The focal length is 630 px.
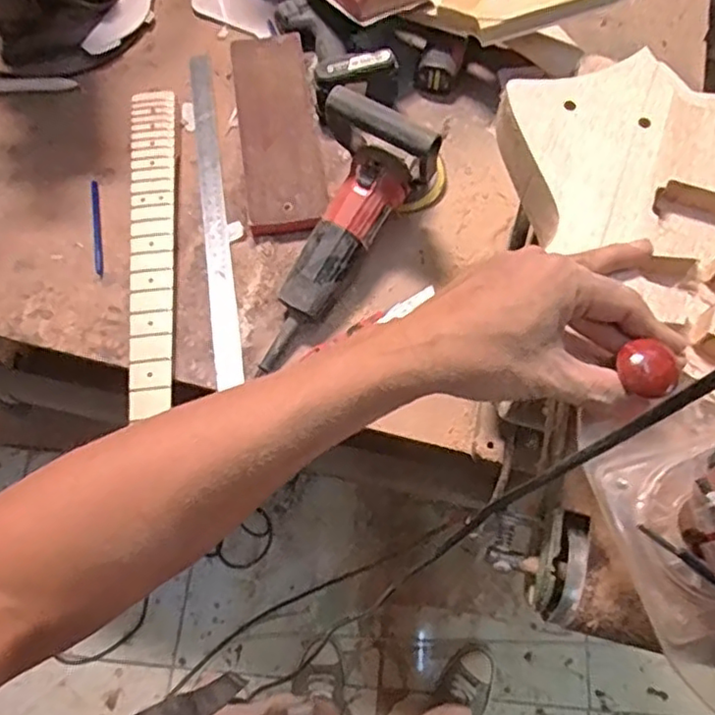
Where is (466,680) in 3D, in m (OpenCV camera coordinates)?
(0.200, 0.596, 1.166)

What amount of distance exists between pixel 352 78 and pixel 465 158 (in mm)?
171

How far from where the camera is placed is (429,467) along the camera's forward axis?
1293 millimetres

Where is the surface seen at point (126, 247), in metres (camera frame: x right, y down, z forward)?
(-0.272, -0.130, 0.743)

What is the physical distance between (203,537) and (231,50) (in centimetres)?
74.7

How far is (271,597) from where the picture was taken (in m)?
1.285

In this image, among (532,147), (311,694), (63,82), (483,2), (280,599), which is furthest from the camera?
(280,599)

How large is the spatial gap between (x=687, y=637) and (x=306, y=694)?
1012 millimetres

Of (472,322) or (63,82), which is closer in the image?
(472,322)

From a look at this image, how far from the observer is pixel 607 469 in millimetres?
340

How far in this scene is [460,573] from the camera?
1.263 m

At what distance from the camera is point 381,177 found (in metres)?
0.687

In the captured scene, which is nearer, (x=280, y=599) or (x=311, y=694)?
(x=311, y=694)

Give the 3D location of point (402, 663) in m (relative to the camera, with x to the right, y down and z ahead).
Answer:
(0.087, 0.593, 1.223)

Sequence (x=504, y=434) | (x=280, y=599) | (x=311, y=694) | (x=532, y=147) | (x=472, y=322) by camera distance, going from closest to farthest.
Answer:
(x=472, y=322) < (x=532, y=147) < (x=504, y=434) < (x=311, y=694) < (x=280, y=599)

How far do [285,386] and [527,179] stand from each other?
23.8cm

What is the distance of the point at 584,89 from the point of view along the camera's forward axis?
44.3 cm

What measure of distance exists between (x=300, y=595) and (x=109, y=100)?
3.089ft

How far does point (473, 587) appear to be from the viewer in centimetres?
126.5

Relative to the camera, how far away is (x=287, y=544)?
4.326 ft

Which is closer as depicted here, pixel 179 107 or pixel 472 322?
pixel 472 322

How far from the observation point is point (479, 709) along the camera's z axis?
3.826ft

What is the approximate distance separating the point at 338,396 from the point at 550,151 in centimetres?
23.8
